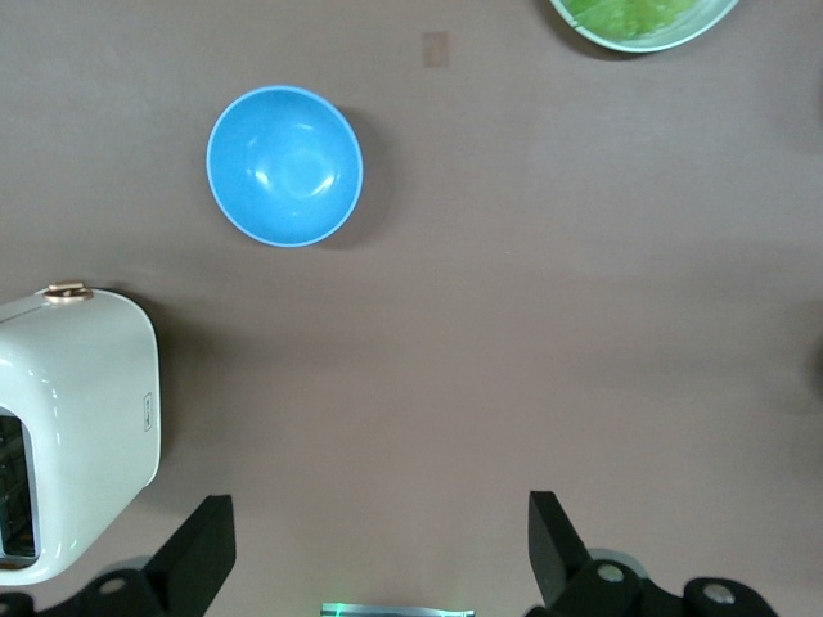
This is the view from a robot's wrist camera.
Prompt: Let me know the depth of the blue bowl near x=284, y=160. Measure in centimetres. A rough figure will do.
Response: 47

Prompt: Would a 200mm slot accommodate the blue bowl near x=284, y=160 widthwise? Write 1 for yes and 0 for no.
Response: 1

